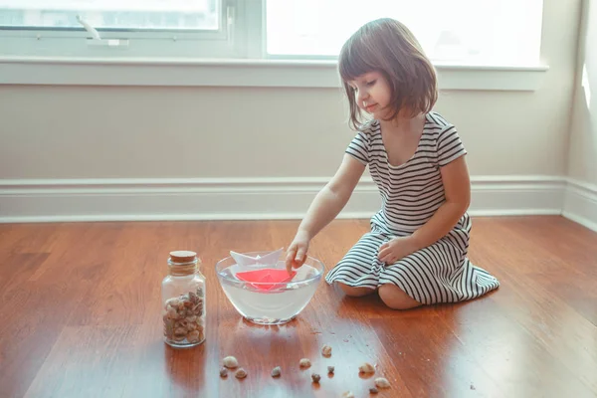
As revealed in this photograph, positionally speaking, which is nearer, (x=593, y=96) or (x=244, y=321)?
(x=244, y=321)

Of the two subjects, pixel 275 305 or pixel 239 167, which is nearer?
pixel 275 305

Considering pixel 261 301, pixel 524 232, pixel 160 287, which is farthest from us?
pixel 524 232

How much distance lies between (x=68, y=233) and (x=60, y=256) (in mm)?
249

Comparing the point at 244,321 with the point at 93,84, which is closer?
the point at 244,321

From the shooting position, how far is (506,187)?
7.66 ft

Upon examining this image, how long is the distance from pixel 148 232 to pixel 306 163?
0.55 metres

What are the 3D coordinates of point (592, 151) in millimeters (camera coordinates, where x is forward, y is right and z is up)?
(2199, 917, 147)

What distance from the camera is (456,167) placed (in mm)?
1471

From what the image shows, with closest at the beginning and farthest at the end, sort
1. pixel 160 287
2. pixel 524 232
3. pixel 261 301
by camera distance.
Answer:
pixel 261 301, pixel 160 287, pixel 524 232

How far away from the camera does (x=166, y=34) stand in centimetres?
221

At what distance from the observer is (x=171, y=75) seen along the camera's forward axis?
215 cm

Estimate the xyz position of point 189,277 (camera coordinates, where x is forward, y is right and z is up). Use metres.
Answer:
(1.22, -0.19, -0.14)

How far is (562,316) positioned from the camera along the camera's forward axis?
1415mm

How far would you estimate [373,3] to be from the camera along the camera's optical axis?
7.43ft

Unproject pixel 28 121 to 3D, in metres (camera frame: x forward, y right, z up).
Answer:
(2.15, -0.82, 0.24)

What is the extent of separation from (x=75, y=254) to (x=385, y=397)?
3.46 feet

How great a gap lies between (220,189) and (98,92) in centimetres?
48

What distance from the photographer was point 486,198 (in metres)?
2.33

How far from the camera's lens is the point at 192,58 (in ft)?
7.24

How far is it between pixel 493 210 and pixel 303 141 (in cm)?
67

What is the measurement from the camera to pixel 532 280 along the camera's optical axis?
1652 millimetres

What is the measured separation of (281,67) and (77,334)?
115cm
